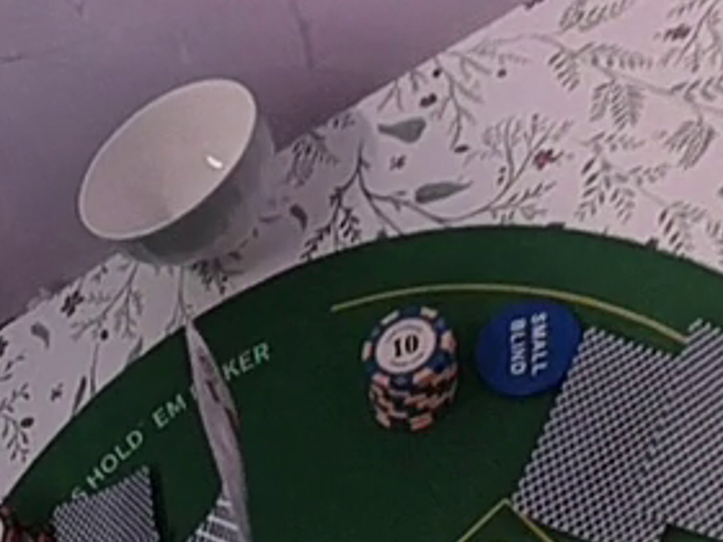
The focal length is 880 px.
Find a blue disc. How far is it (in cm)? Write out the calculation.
Pixel: (530, 341)
Endpoints: (478, 348), (577, 348)
Size in the image = 577 − 478 = 99 px
True size ≈ 4.3 cm
Distance from the camera = focal length × true size ÷ size in the image = 880 × 4.3 ÷ 99 = 38.2 cm
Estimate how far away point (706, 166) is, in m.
0.382
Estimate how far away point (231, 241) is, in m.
0.486
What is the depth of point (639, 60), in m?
0.446
